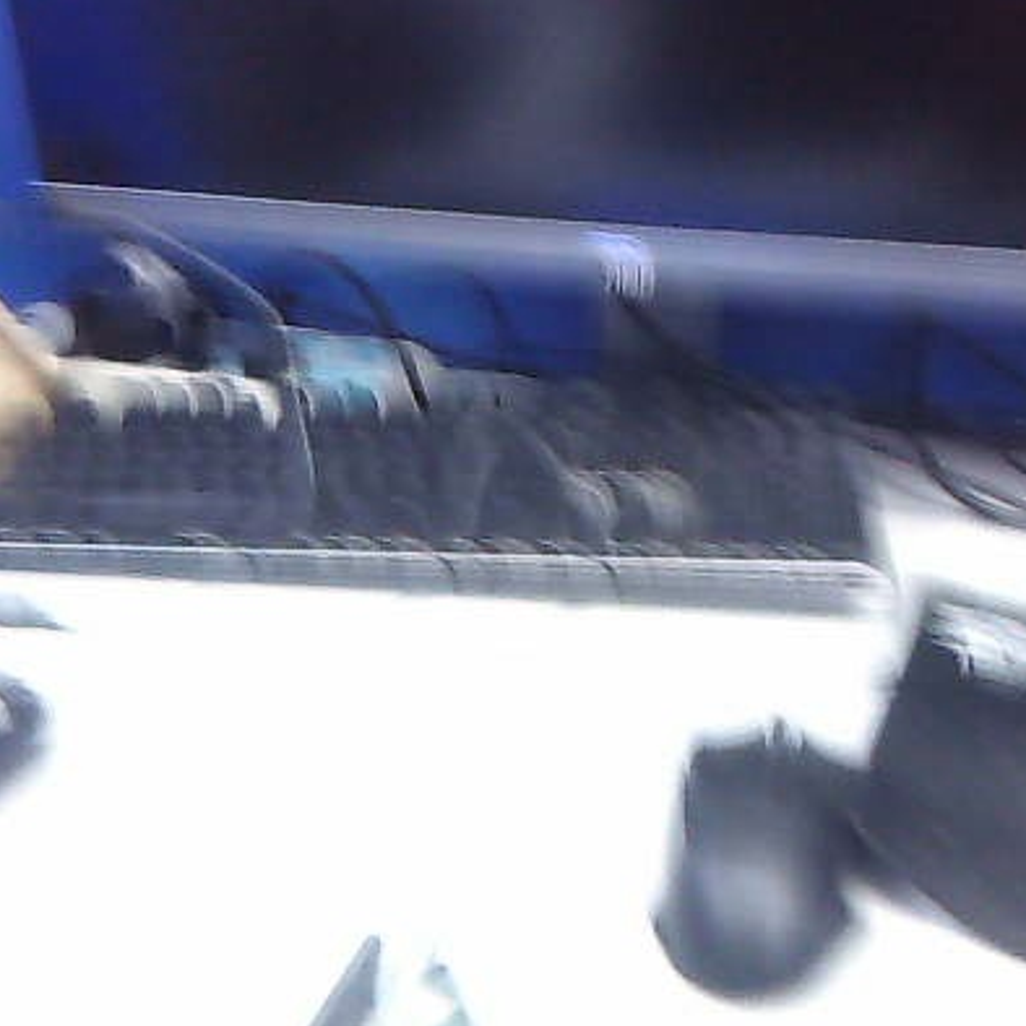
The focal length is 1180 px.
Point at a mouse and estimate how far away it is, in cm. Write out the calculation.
Location: (751, 910)
Opposite edges: (675, 844), (843, 879)
Span in pixels = √((843 − 675)² + (879 − 844)²) = 172 px
True span ≈ 5.1 cm
Distance from the camera = focal length × true span ÷ span in pixels = 1180 × 5.1 ÷ 172 = 35.0 cm
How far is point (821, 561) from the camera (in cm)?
49.5
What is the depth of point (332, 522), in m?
0.53
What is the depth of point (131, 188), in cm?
59.2
